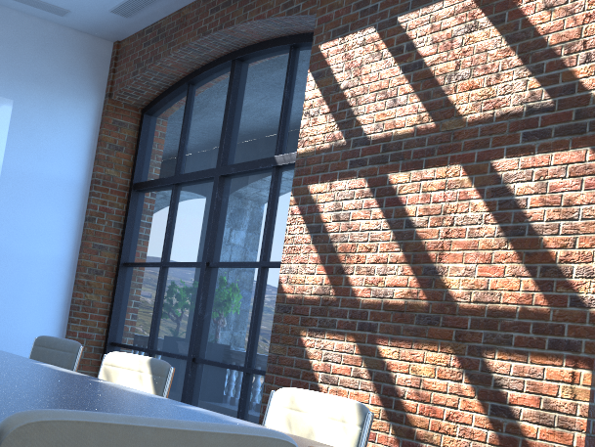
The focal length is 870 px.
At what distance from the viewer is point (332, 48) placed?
19.0ft

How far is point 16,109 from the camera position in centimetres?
848

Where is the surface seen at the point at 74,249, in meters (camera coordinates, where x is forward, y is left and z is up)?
(8.78, 2.30, -0.27)

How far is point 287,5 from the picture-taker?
6438mm

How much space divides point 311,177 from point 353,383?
1445mm

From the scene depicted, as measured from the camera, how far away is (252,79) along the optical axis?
7.56 m

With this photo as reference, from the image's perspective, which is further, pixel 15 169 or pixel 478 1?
pixel 15 169

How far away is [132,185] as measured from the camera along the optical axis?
9.01 meters

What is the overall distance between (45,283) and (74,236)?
1.89 feet

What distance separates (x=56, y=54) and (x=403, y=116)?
4.91 m

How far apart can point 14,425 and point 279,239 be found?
5630mm

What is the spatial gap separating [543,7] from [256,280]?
322 centimetres

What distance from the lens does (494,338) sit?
4.21 metres

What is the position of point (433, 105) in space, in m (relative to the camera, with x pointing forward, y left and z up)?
(4.90, -0.74, 0.65)

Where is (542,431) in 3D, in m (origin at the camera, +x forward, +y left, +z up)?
(3.89, -1.08, -0.92)

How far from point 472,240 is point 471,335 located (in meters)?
0.48

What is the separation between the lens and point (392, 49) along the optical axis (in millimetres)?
5292

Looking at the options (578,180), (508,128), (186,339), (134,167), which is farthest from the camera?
(134,167)

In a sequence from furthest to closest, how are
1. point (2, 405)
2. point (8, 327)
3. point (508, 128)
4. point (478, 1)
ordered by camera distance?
1. point (8, 327)
2. point (478, 1)
3. point (508, 128)
4. point (2, 405)

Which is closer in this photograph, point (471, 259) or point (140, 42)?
point (471, 259)

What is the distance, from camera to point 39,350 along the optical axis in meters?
5.30

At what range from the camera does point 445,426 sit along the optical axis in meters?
4.34

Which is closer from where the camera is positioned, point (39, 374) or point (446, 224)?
point (39, 374)
